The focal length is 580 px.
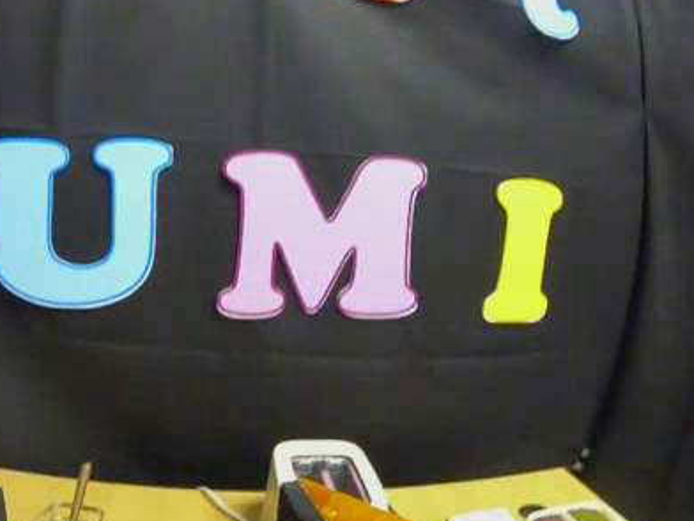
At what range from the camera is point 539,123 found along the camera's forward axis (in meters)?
1.00

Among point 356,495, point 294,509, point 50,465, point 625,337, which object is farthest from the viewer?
point 625,337

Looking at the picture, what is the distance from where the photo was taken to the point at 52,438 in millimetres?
815

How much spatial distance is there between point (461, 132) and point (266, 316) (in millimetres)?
483

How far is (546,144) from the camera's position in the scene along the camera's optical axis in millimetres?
1001

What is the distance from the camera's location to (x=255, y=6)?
0.85 metres

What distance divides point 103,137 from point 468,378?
29.88 inches

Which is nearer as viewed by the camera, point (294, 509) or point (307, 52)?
point (294, 509)

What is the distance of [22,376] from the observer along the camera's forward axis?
79.4cm

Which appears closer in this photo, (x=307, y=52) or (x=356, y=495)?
(x=356, y=495)

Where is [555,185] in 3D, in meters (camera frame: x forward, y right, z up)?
(1.007, 0.399, 0.146)

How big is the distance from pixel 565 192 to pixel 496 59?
298 mm

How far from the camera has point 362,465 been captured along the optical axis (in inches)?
28.30

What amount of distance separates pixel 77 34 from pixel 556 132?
87.5 centimetres

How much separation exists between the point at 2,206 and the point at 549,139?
3.178 ft

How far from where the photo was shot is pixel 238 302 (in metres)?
0.86

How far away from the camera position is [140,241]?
820 millimetres

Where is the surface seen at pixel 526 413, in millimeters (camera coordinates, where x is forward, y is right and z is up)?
(995, 355, -314)

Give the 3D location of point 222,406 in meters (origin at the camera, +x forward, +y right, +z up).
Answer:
(0.885, -0.191, -0.273)

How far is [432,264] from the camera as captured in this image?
37.31 inches

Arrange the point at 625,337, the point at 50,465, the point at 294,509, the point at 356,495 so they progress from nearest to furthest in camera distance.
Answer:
the point at 294,509 < the point at 356,495 < the point at 50,465 < the point at 625,337

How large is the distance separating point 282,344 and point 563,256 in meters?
0.55
